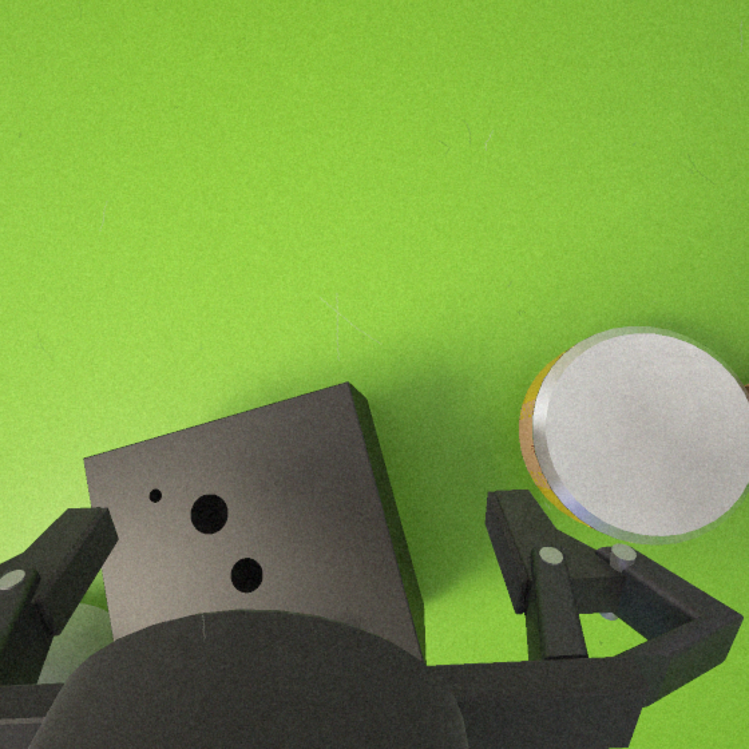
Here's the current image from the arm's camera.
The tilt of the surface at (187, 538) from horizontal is 0 deg.
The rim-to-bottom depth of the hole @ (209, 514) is 0.017m.
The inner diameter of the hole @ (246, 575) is 0.011m.
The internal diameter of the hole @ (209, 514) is 0.014m.
